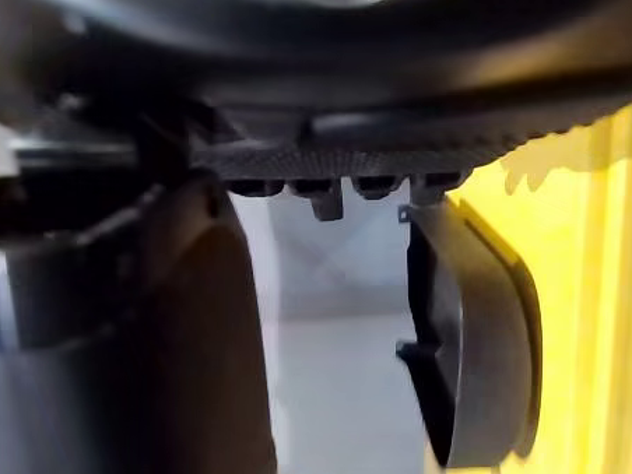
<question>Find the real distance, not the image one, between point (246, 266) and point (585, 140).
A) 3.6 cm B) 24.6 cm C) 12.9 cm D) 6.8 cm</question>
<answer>C)</answer>
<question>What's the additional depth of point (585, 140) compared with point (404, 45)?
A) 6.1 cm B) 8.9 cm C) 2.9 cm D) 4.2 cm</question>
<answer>B)</answer>
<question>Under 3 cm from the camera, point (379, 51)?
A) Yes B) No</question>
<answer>B)</answer>
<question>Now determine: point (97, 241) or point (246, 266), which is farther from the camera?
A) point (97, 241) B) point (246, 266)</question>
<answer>B)</answer>
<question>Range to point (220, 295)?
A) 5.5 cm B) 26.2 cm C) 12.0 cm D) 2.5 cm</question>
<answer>A)</answer>
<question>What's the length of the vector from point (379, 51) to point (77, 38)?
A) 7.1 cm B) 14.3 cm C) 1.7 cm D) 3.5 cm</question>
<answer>D)</answer>
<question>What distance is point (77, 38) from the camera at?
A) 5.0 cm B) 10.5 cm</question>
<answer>A)</answer>
